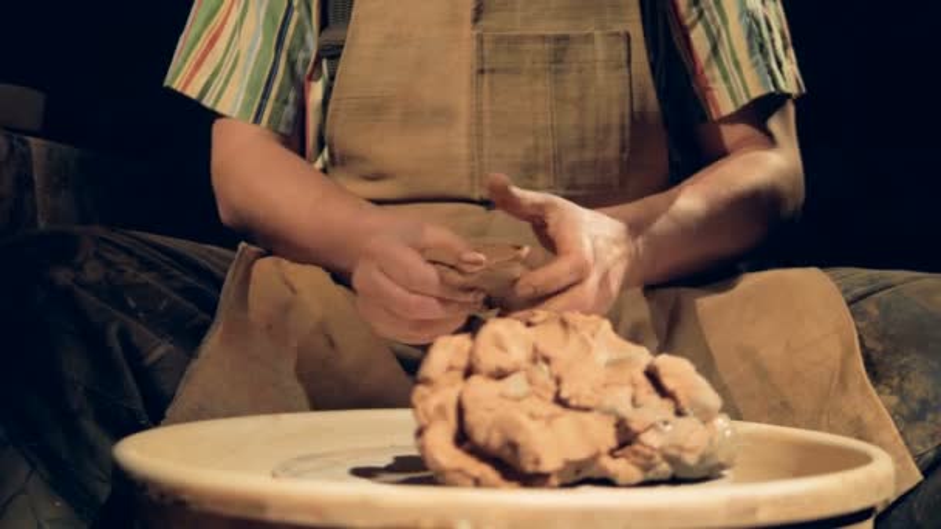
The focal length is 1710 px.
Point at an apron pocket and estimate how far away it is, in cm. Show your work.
Location: (554, 109)
Opposite edges: (506, 33), (605, 191)
Apparent size = √((605 − 506)² + (191 − 33)²) = 186 px
Actual size ≈ 18.9 cm
Distance = focal length × actual size / apparent size = 1710 × 18.9 / 186 = 173.8 cm
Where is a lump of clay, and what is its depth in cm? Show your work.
Location: (564, 407)
Opposite edges: (412, 395), (728, 423)
Apparent size = √((728 − 412)² + (423 − 395)²) = 317 px
Actual size ≈ 21.9 cm
Distance = focal length × actual size / apparent size = 1710 × 21.9 / 317 = 118.1 cm
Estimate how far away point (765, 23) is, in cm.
178.6
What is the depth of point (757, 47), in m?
1.749
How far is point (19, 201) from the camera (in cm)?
198.1
